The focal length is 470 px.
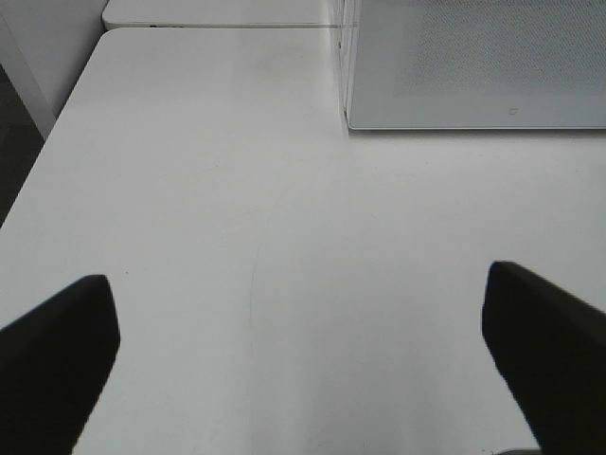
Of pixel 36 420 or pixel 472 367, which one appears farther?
pixel 472 367

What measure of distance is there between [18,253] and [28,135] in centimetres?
34.5

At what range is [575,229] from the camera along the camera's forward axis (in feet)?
1.48

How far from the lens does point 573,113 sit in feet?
1.69

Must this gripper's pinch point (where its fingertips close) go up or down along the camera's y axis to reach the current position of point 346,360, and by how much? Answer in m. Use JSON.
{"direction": "down", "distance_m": 0.089}

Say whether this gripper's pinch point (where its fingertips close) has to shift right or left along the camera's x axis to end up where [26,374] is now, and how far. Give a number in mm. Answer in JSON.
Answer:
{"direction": "left", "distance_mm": 49}

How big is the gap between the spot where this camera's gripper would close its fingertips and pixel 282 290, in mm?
294

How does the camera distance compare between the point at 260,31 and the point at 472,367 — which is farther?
the point at 260,31

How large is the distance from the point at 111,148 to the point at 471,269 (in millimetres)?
408

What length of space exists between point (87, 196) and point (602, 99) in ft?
1.81

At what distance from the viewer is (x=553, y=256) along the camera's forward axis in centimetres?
43.2

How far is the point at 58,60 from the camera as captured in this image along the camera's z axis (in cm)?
60.5

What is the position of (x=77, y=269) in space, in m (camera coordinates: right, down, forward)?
(-0.204, 0.057, 0.429)

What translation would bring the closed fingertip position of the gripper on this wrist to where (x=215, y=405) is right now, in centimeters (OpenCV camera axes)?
(-6.3, 11.5, 22.7)

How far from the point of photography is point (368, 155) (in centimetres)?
52.6

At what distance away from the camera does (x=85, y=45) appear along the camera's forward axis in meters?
0.68

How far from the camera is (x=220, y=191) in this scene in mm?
492

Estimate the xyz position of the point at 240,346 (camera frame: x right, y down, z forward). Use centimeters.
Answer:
(-4.9, 11.2, 37.7)

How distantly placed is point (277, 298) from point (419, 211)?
0.17 metres

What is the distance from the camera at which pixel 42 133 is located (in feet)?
2.04

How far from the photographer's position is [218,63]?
2.157 ft

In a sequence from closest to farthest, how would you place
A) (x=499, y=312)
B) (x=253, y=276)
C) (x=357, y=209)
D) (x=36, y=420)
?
(x=36, y=420), (x=499, y=312), (x=253, y=276), (x=357, y=209)

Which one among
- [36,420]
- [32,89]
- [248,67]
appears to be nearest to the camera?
[36,420]

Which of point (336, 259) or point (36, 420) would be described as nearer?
point (36, 420)

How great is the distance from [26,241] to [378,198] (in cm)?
34.7

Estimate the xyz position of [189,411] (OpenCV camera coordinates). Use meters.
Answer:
(-0.081, 0.150, 0.345)

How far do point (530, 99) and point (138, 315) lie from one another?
446mm
